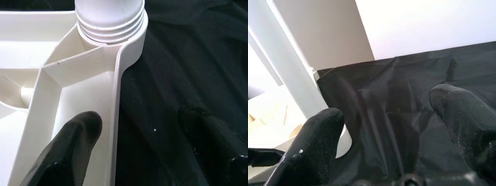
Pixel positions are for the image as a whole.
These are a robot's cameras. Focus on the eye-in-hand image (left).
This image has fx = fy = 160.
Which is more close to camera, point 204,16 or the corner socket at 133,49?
Looks like the corner socket at 133,49.
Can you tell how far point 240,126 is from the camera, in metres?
Estimated at 0.115 metres.
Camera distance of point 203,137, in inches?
Close to 2.9 inches.
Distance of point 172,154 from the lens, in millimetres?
It's roughly 106 millimetres from the lens.
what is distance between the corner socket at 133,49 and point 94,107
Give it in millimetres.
Roughly 54 millimetres in a straight line.
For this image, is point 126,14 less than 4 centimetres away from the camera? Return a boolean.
False
